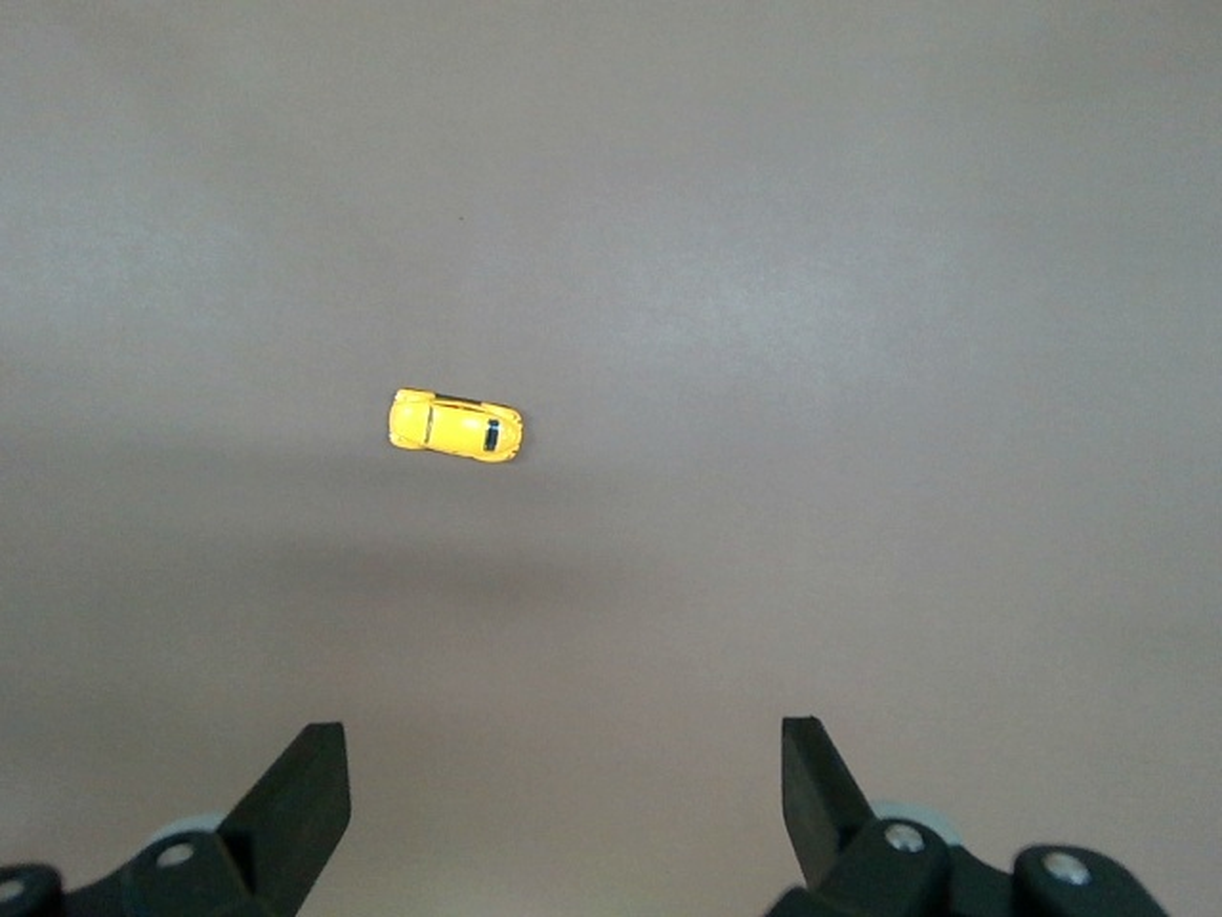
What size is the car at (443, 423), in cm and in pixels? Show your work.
Actual size ≈ 10.5 cm
Edge pixels: (390, 416), (524, 436)
Apparent size = √((524 - 390)² + (436 - 416)²) = 135 px
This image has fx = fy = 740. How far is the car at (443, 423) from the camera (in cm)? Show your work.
Depth = focal length × actual size / apparent size = 740 × 10.5 / 135 = 57.6 cm
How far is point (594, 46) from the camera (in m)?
0.57
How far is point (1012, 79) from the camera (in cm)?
57.0
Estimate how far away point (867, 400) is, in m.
0.60
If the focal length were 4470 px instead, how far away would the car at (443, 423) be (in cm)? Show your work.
Depth = focal length × actual size / apparent size = 4470 × 10.5 / 135 = 347.7 cm
